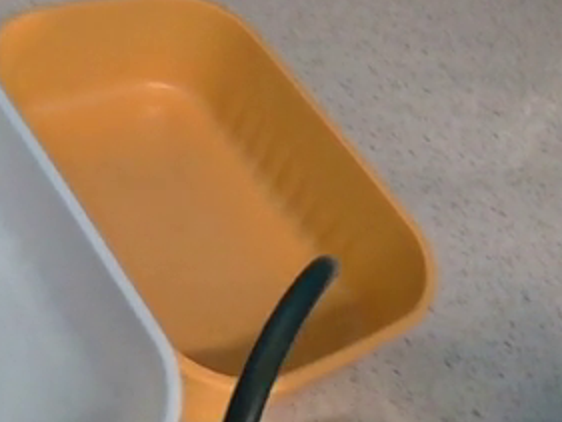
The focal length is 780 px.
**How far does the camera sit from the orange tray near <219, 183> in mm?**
466 mm

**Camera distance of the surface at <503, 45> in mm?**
688 mm

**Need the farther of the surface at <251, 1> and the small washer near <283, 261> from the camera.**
I can't find the small washer in this picture.

